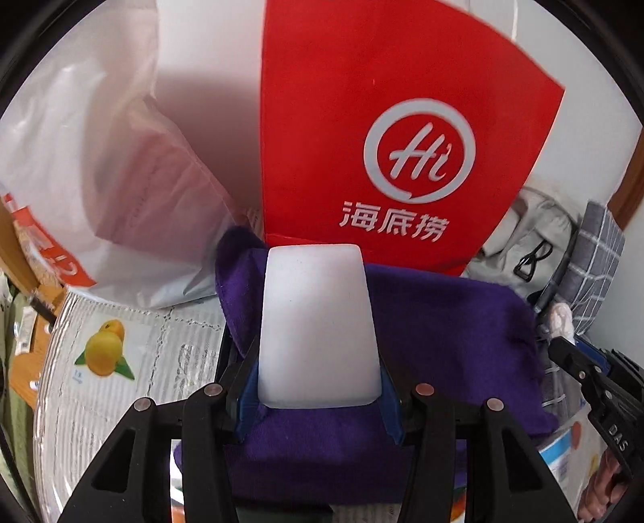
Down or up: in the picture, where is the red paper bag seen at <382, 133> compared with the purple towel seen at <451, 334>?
up
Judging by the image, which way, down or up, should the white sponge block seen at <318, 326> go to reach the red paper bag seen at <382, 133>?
up
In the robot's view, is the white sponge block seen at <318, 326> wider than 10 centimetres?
No
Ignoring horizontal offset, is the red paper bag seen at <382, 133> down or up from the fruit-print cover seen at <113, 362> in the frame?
up
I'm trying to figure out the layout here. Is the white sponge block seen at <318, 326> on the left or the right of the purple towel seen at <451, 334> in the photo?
left
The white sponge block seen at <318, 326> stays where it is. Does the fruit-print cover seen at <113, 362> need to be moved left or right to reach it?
right
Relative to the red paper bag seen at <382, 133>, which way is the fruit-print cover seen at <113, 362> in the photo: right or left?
left
